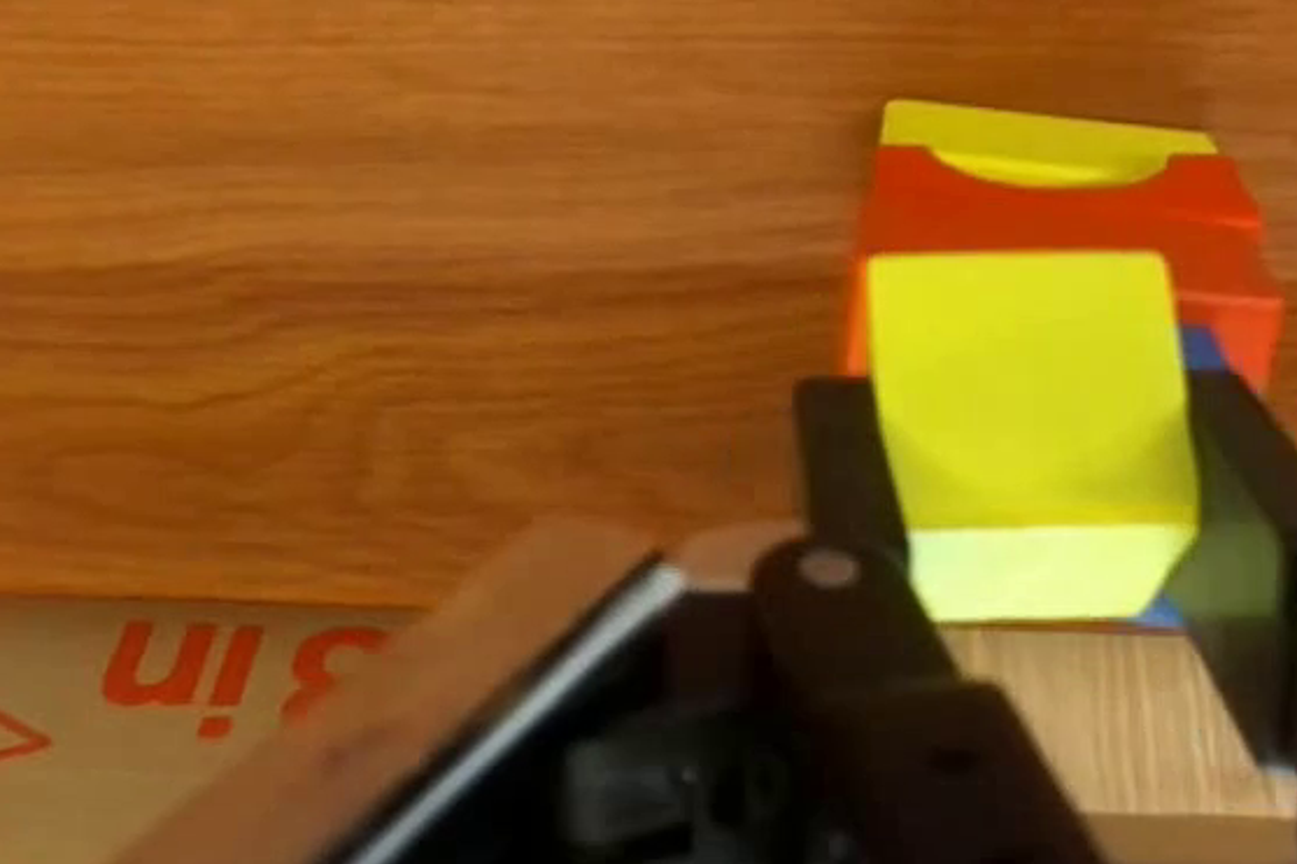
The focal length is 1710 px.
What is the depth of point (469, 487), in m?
0.373
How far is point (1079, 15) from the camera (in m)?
0.321
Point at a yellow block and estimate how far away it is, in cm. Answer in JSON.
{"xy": [1028, 373], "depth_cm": 17.0}
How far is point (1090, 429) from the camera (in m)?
0.166
